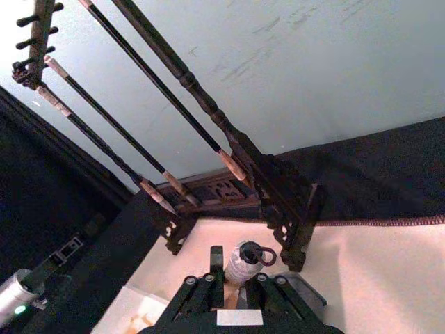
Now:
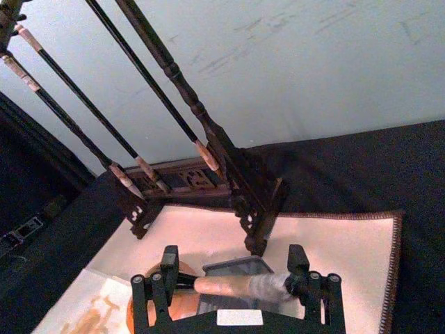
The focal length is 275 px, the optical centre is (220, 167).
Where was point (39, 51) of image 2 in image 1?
[65, 77]
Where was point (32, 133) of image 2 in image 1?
[74, 157]
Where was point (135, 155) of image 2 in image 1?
[163, 170]
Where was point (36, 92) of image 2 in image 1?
[68, 117]
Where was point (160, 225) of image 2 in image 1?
[194, 240]
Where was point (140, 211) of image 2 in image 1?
[174, 226]
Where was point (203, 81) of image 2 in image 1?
[226, 89]
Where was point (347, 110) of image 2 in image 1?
[385, 103]
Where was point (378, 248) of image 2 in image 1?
[440, 259]
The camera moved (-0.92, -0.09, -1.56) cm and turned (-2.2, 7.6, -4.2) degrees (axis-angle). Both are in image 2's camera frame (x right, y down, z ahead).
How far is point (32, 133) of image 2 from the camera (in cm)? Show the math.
Match in image 1: (74, 157)
Lens distortion: small
Without the rotation = (74, 157) rotated by (2.2, -7.6, 4.2) degrees = (25, 132)
Disparity in x = 25 - 32 = -7 px, too small to triangulate
Depth by eye ~ 96.7 cm
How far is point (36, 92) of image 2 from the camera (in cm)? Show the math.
Match in image 1: (68, 117)
Lens distortion: small
Without the rotation = (68, 117) rotated by (2.2, -7.6, 4.2) degrees = (20, 88)
Disparity in x = 20 - 36 = -16 px
Pixels from centre = 20 - 220 = -200 px
Depth = (focal length * move right - pixels from centre * move ahead) / disparity = (275 * (-0.92) - (-200) * (-1.56)) / (-16) = (-253 - 312) / (-16) = -565 / (-16) = 35.3 cm
